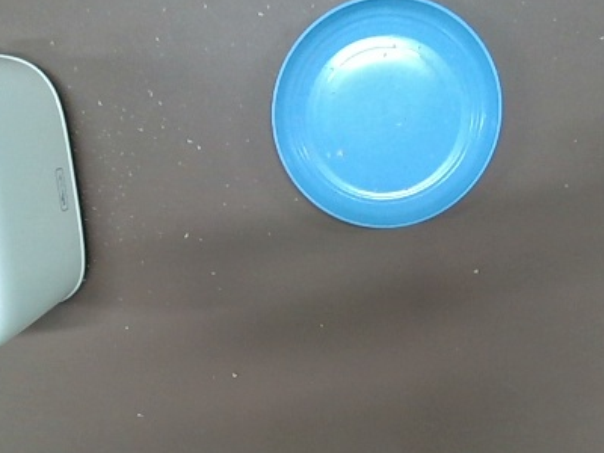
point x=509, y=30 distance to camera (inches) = 20.3
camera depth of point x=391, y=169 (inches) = 21.2
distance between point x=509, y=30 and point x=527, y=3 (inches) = 1.0
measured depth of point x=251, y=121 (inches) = 21.3
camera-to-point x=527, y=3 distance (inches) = 20.1
